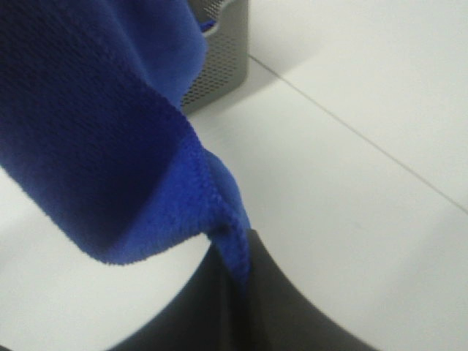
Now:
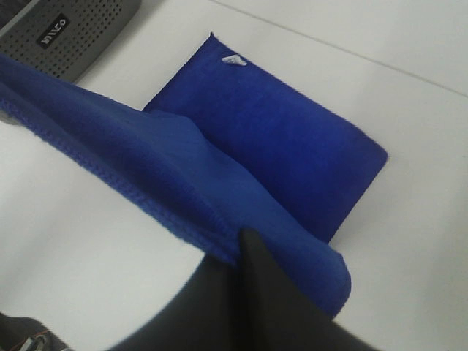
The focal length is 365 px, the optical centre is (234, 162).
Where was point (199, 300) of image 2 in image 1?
on the gripper
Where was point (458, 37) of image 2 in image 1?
out of view
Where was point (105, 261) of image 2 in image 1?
[133, 306]
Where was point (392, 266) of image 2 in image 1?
out of view
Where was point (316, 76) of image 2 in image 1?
[402, 192]
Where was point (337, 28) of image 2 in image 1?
[434, 154]
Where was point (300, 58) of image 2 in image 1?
[389, 170]
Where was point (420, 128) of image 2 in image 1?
out of view
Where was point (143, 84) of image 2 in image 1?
[228, 146]
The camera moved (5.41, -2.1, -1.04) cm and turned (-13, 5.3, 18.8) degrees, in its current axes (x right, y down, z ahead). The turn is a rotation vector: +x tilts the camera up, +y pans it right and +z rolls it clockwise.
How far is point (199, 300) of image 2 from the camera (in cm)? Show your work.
Same point in image 1: it moves with the camera, so can't triangulate
Depth ≈ 7.7 cm
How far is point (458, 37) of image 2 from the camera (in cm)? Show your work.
Same point in image 1: out of view, so can't triangulate
Depth ≈ 54.1 cm
